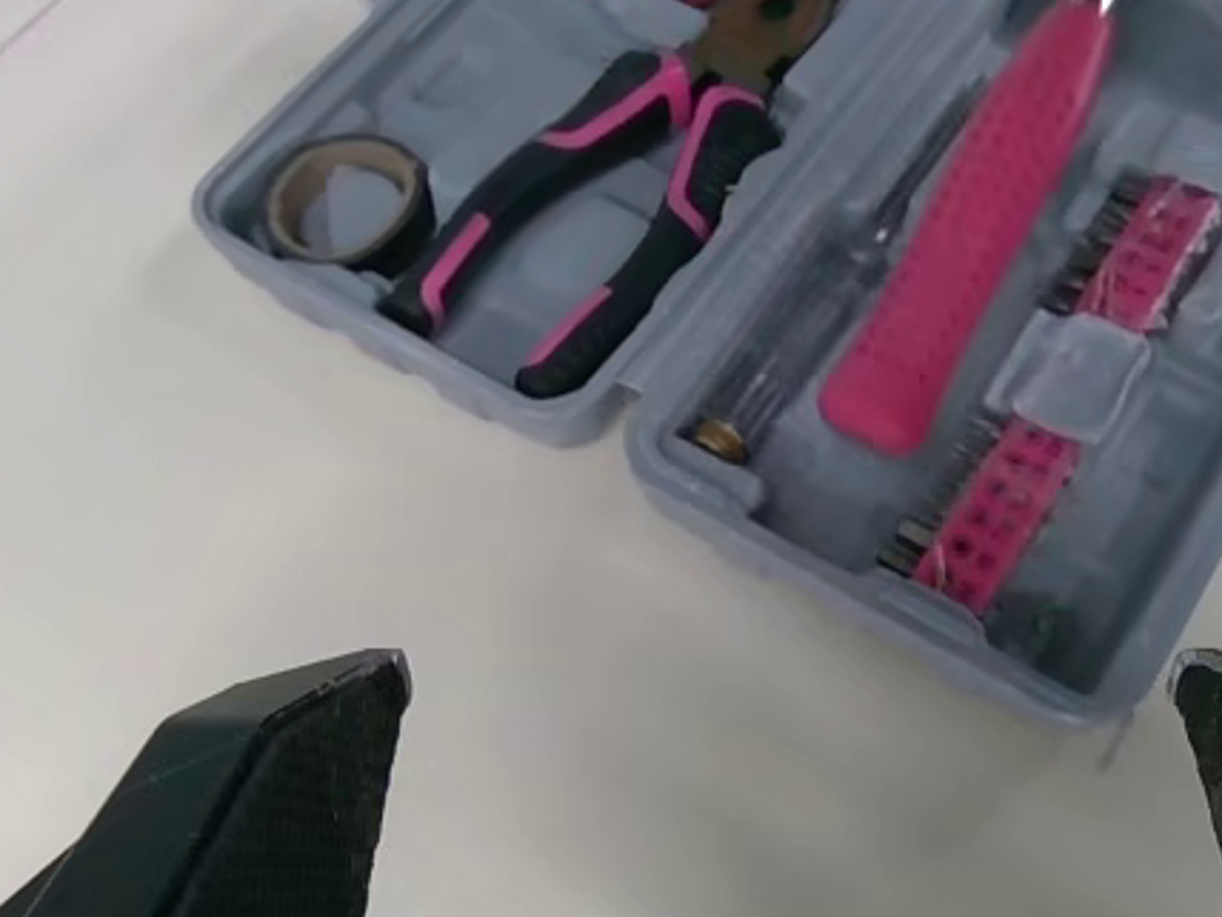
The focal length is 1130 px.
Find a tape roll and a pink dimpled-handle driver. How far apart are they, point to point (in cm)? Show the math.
Tape roll: at (301, 181), depth ≈ 28.6 cm
Pink dimpled-handle driver: at (883, 395), depth ≈ 24.4 cm
Difference in the image plane ≈ 15.5 cm
Depth difference = 28.6 − 24.4 = 4.2 cm
Total distance = √(difference in the image plane² + depth difference²) = √(15.5² + 4.2²) = 16.1 cm
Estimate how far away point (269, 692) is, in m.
0.08
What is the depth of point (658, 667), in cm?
24.2
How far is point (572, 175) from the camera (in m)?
0.28
